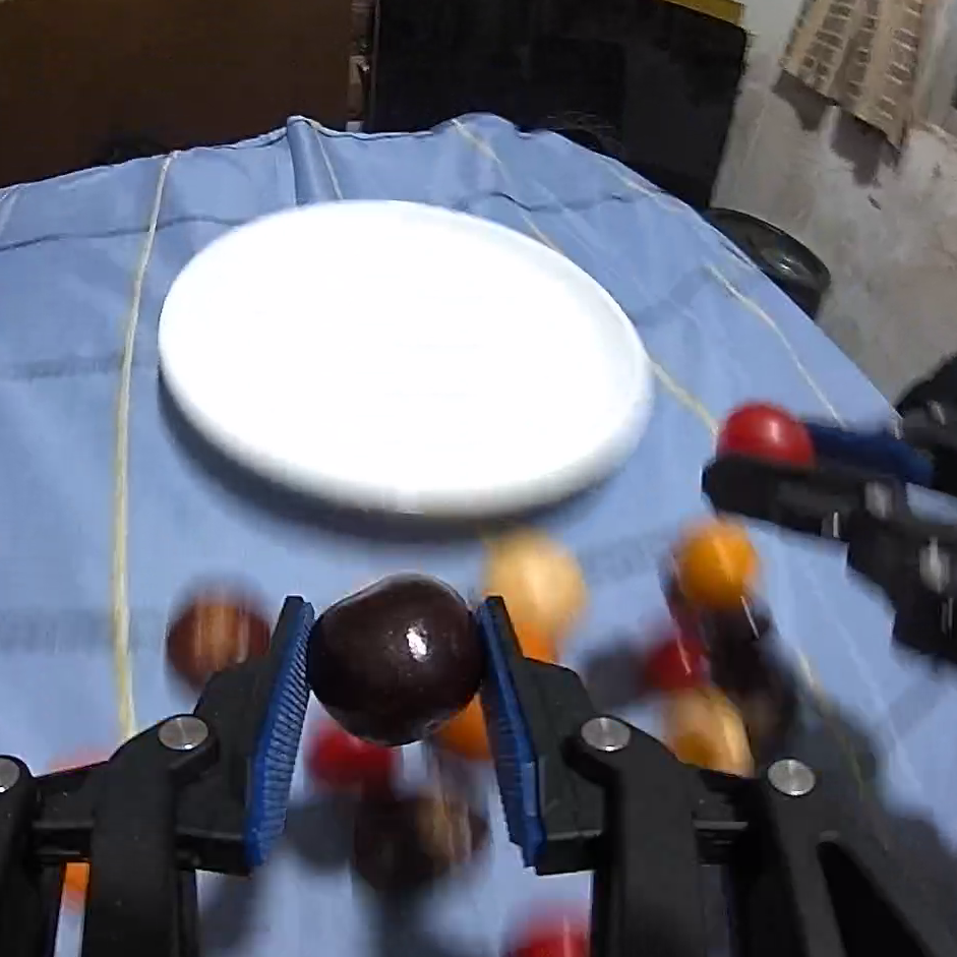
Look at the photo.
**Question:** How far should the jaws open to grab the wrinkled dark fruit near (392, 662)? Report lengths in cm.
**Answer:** About 3.1 cm, judging by the image.

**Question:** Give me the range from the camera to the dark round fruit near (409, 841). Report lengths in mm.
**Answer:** Its depth is about 165 mm.

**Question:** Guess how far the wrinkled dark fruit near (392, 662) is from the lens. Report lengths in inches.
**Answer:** It's roughly 4.0 in from the lens.

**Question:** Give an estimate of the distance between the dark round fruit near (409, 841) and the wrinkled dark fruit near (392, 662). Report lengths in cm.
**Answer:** approx 10.3 cm

